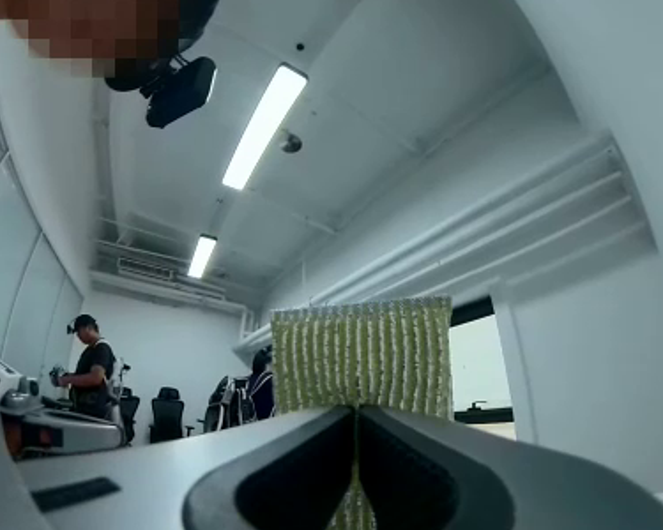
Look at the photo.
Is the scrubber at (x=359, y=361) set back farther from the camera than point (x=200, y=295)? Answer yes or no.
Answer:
No
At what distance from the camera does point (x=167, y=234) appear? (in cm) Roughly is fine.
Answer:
Maybe 387 cm.
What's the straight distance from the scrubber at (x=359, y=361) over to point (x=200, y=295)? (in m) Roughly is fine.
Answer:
Roughly 5.07 m.
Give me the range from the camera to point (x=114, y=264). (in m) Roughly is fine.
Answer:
About 3.94 m from the camera.
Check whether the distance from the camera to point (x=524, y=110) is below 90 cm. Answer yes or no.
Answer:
No
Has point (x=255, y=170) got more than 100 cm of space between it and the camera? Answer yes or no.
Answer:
Yes
